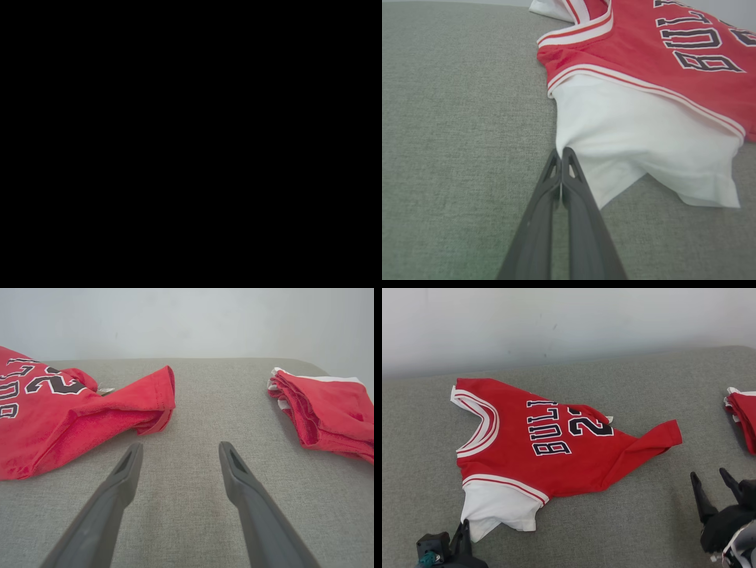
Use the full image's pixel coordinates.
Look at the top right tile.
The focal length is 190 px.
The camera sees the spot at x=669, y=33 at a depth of 0.218 metres.
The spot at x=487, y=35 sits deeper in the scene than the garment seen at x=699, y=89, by 0.036 metres.
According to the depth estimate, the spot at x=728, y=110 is 0.161 metres from the camera.
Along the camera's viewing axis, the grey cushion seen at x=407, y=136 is 0.124 metres out.
